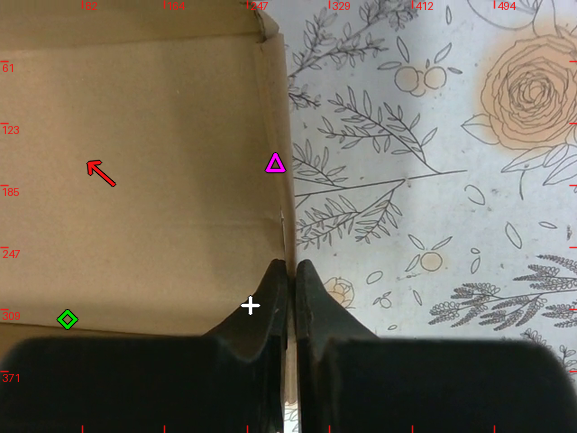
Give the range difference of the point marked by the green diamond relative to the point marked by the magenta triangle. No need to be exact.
~0.05 m
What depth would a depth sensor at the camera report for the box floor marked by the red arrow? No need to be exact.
~0.16 m
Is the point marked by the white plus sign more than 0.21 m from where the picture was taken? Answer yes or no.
No
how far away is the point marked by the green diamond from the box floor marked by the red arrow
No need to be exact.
~0.09 m
